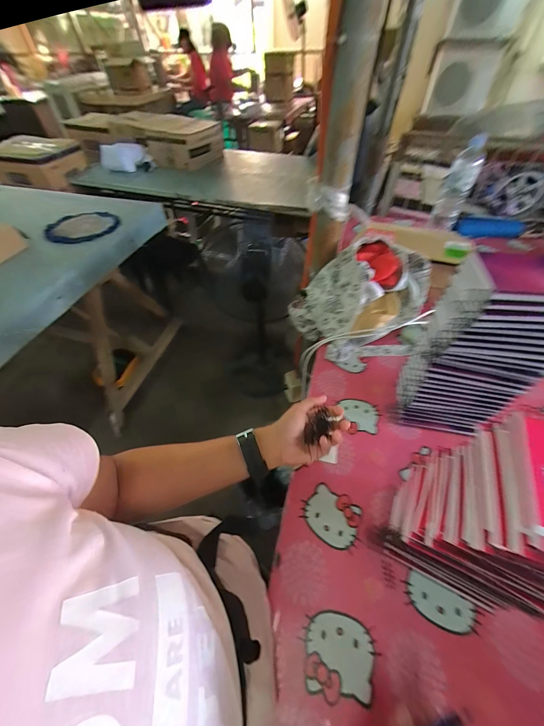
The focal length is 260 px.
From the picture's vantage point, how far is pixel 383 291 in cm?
60.6

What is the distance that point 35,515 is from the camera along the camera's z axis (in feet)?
0.490

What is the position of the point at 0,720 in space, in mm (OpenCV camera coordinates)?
(-105, 138, 102)

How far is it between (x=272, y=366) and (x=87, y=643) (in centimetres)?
146.8

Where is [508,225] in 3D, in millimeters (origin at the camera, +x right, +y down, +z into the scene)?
(786, -457, 872)

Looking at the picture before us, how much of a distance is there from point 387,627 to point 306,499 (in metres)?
0.167

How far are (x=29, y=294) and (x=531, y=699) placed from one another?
1220mm

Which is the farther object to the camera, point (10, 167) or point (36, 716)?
point (10, 167)

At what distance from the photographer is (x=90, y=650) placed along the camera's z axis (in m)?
0.128

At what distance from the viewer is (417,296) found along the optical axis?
591 millimetres

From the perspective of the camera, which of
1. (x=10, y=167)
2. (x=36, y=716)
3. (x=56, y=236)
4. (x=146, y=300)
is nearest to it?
(x=36, y=716)

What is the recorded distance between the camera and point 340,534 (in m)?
0.384

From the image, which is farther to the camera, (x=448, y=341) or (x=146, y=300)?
(x=146, y=300)

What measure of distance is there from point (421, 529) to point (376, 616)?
6.38 inches

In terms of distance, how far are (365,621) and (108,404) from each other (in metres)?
1.332

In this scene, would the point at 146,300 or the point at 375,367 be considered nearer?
the point at 375,367

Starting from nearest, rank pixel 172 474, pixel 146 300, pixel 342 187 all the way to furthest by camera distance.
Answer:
pixel 172 474 → pixel 342 187 → pixel 146 300

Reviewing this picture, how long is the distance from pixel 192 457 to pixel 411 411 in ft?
1.216

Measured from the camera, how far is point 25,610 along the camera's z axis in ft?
0.400

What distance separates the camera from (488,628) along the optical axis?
31.7 centimetres

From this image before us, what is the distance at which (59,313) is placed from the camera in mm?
777

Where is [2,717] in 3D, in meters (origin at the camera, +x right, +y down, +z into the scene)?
(-0.105, 0.138, 0.102)

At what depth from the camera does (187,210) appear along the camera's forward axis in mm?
1909
